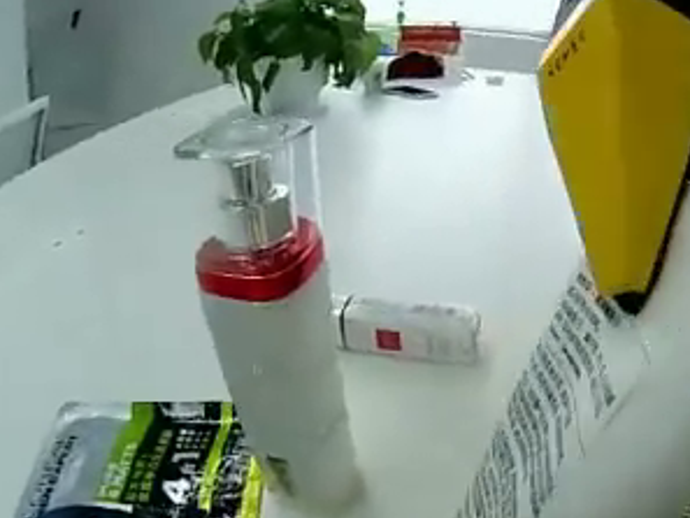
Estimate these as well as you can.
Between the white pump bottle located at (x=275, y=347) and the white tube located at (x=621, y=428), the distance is 0.122 meters.
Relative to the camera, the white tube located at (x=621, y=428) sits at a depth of 0.053 meters.
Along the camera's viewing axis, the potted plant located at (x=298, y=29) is 0.896 meters out.
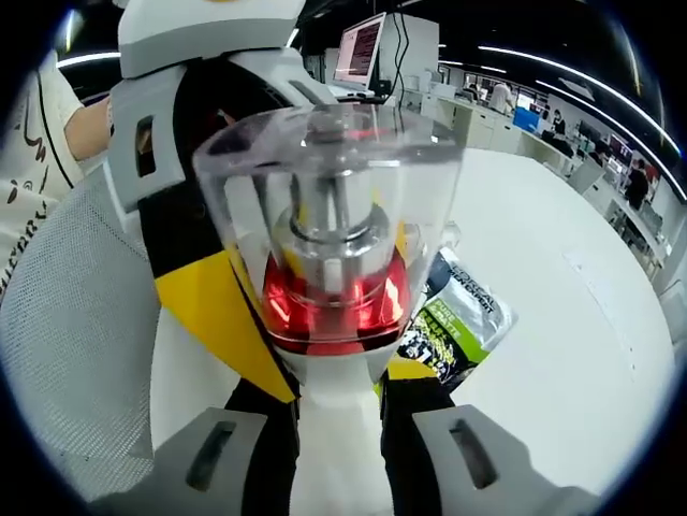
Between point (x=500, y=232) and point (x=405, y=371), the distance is 0.292 meters.
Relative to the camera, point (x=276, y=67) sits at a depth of 0.070 meters.
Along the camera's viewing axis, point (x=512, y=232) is 0.274 meters out.
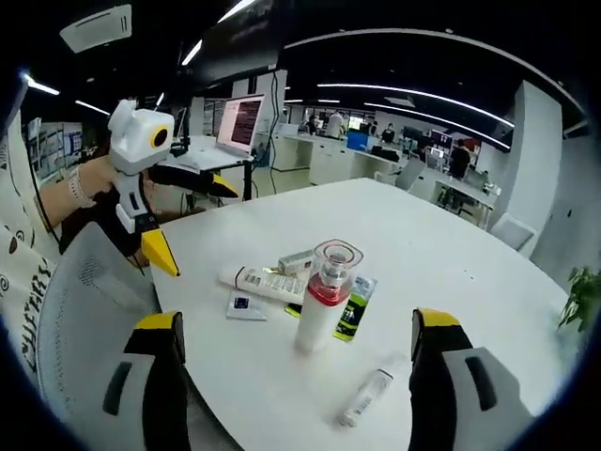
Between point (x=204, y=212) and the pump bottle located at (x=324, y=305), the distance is 0.506 meters.
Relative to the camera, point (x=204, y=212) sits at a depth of 0.560 meters.
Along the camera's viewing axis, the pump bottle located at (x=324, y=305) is 0.177 meters out.
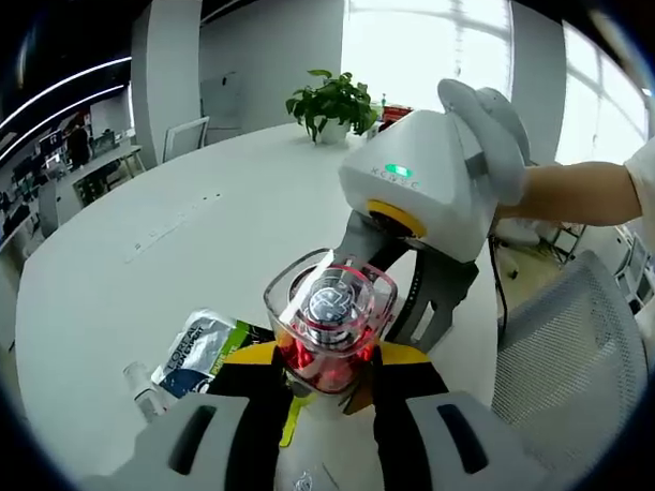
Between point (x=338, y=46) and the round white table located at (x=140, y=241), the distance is 2.532 meters.
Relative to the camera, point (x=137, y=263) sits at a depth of 0.295 meters.
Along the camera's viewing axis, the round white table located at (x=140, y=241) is 0.341 meters out.
